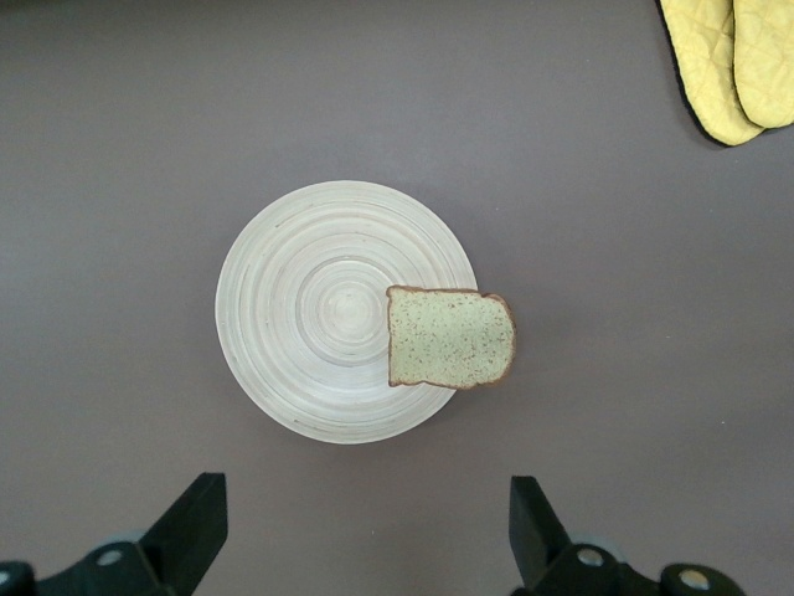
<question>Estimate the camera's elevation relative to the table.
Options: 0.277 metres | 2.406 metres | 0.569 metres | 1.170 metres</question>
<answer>0.569 metres</answer>
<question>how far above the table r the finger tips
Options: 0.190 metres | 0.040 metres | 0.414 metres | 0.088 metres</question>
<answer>0.414 metres</answer>
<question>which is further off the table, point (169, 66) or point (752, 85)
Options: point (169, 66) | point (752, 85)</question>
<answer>point (752, 85)</answer>
